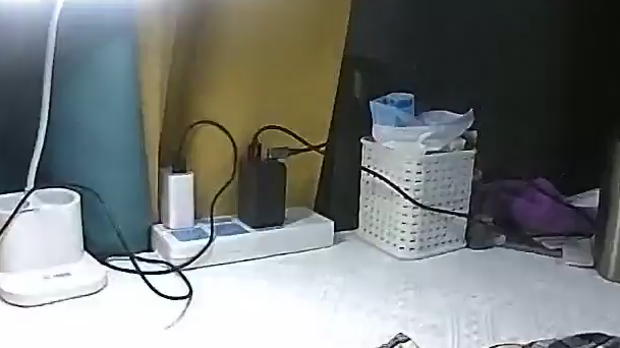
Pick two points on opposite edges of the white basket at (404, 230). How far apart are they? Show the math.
Real size: about 12.0 cm
Edge pixels: (360, 196), (468, 207)
Apparent size = sqrt((468 - 360)^2 + (207 - 196)^2) = 109 px
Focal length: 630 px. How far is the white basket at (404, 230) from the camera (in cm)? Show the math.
Distance = focal length * real size / apparent size = 630 * 12.0 / 109 = 69.4 cm
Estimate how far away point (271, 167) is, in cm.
64.4
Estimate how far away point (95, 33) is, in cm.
47.6
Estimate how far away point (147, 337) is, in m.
0.467
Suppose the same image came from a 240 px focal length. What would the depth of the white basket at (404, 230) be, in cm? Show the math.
Distance = focal length * real size / apparent size = 240 * 12.0 / 109 = 26.4 cm
